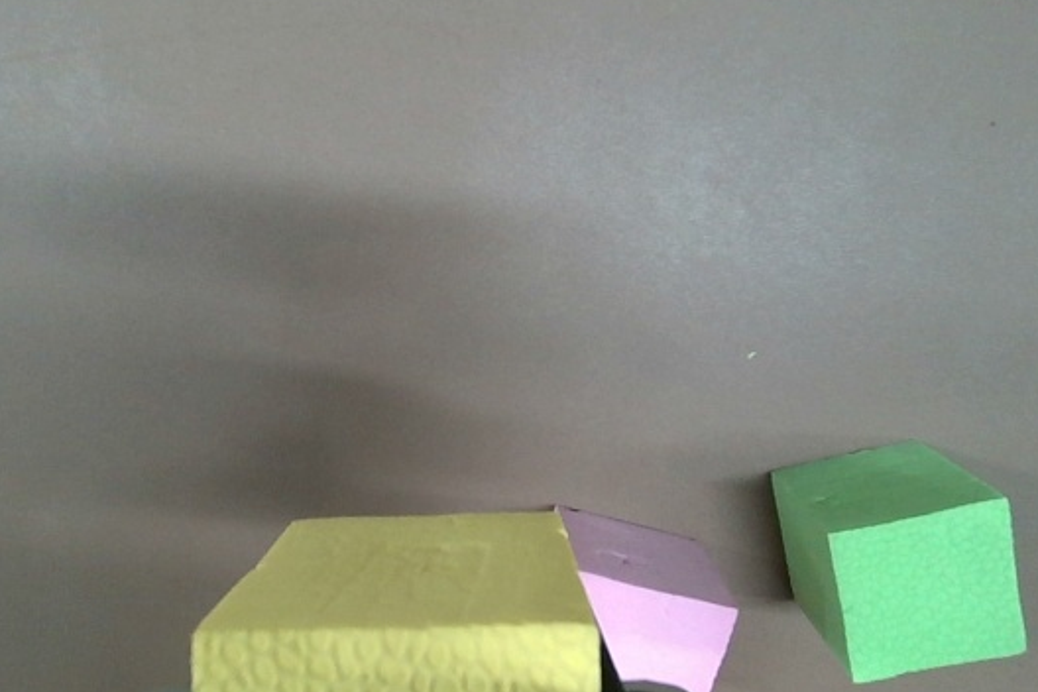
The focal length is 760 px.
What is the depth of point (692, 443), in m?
0.315
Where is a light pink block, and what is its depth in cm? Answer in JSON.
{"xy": [661, 602], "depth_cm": 26.5}
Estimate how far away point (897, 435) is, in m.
0.310
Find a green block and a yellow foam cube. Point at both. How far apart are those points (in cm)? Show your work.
Green block: pixel (897, 539), depth ≈ 26.0 cm
Yellow foam cube: pixel (400, 667), depth ≈ 11.4 cm
Gap across the image ≈ 15.8 cm
Depth gap = 26.0 − 11.4 = 14.6 cm
Distance = √(gap across the image² + depth gap²) = √(15.8² + 14.6²) = 21.5 cm
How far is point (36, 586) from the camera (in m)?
0.342
